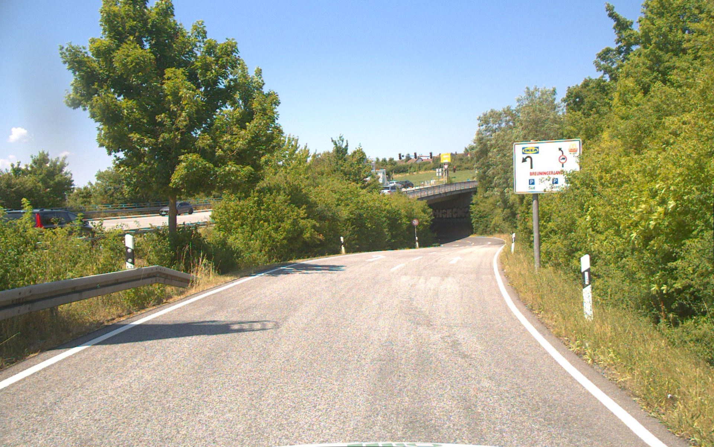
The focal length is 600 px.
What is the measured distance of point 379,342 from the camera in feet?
24.8

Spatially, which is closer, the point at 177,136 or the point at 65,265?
the point at 65,265

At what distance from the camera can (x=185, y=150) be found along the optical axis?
15.5 metres

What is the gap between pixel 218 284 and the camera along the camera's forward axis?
1337 cm

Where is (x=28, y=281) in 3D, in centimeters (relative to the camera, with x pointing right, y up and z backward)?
(-459, -80, -824)

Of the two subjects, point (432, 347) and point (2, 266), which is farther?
point (2, 266)

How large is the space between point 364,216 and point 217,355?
31.4 m

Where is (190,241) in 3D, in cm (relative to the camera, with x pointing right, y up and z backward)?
(-466, -56, -1620)

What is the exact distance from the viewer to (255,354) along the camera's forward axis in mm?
6757

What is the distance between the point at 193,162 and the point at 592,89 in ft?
68.3

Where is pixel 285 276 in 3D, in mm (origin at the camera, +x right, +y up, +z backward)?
(-1954, -1350, -15083)

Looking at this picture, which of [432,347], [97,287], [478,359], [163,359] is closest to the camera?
[163,359]

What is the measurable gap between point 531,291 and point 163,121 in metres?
10.1

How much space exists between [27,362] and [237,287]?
6.70 meters

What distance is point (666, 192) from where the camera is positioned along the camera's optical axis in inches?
304

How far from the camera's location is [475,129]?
55291mm

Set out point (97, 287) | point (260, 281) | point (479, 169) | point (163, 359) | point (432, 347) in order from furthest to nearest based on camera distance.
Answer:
point (479, 169) > point (260, 281) > point (97, 287) > point (432, 347) > point (163, 359)

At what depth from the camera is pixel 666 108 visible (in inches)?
520

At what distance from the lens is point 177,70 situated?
51.0 ft

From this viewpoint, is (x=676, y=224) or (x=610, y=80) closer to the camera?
(x=676, y=224)

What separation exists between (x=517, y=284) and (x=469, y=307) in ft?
11.5

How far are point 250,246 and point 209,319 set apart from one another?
14340 millimetres

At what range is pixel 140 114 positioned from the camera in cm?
1497
